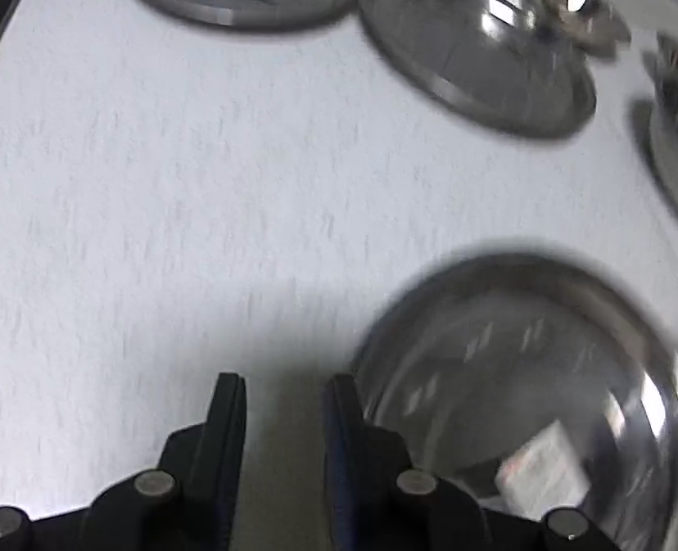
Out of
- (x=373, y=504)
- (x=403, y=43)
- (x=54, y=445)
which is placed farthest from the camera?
(x=403, y=43)

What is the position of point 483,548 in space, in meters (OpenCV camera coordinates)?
(0.022, 0.040, 0.065)

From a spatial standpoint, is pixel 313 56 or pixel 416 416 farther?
pixel 313 56

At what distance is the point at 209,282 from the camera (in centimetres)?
19.6

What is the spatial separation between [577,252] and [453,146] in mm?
93

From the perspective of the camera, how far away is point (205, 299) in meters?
0.193

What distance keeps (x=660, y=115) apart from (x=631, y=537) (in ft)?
0.909

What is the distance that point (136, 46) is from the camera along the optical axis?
0.798 feet

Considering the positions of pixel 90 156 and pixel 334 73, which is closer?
pixel 90 156

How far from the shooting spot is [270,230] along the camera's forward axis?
0.214m

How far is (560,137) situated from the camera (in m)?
0.304

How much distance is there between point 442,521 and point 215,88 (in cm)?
23.3

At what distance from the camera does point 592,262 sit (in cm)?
26.2

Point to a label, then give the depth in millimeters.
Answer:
(544, 474), 199 millimeters

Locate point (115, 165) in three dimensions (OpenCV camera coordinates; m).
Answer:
(-0.101, -0.049, 0.207)

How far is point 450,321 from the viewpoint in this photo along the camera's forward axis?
21.7 cm

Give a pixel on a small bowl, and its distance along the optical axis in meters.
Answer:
[571, 0], 0.393 meters

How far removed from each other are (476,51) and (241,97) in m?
0.182

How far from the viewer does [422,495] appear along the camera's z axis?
77 mm
